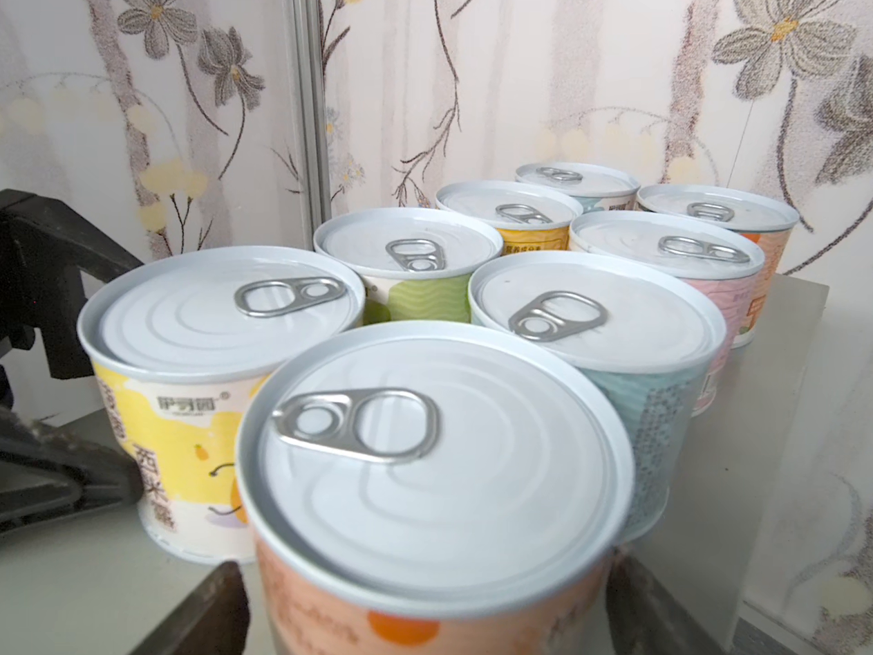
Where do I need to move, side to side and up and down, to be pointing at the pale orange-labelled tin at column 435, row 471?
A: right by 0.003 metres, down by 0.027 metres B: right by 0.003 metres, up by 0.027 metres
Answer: B
